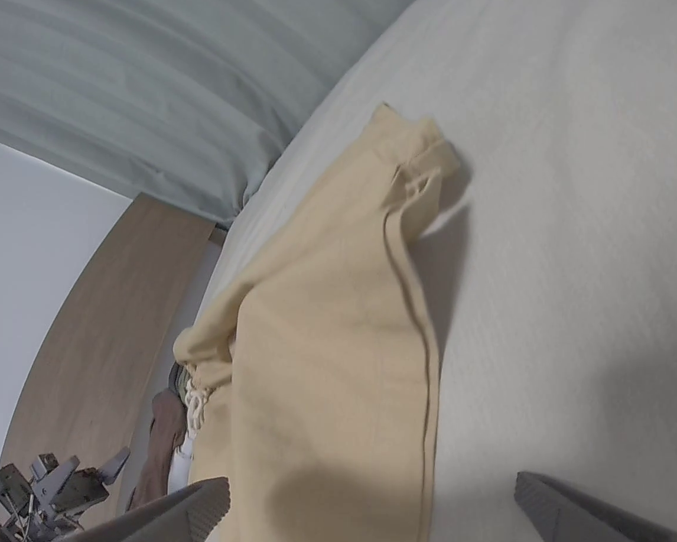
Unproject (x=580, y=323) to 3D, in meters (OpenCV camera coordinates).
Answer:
(0.068, 0.012, 0.070)

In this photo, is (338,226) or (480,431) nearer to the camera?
(480,431)

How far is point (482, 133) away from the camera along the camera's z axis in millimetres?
151

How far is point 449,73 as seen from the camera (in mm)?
232

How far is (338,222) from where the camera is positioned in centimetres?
15.5

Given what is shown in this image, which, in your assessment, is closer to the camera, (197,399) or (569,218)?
(569,218)

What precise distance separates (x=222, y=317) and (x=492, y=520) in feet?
0.719

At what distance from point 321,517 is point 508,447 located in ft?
0.240

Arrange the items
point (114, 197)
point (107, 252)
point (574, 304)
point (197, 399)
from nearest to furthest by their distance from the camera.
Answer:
point (574, 304) → point (197, 399) → point (107, 252) → point (114, 197)

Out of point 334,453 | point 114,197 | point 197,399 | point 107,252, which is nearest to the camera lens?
point 334,453

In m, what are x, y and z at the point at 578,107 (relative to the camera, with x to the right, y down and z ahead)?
(0.097, -0.074, 0.101)

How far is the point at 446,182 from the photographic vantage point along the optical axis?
0.519ft

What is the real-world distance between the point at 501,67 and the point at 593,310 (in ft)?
0.588

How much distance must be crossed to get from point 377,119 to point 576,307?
290mm

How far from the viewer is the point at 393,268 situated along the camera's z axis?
0.360ft

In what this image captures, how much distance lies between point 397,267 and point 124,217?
1468 mm

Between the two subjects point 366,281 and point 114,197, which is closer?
point 366,281

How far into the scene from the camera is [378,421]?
0.358 feet

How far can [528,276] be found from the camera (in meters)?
0.092

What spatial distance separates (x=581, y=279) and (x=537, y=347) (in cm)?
2.5

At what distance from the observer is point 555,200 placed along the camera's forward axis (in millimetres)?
95

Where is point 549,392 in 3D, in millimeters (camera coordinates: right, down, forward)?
(58, 32, 68)

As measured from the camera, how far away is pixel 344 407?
0.119m
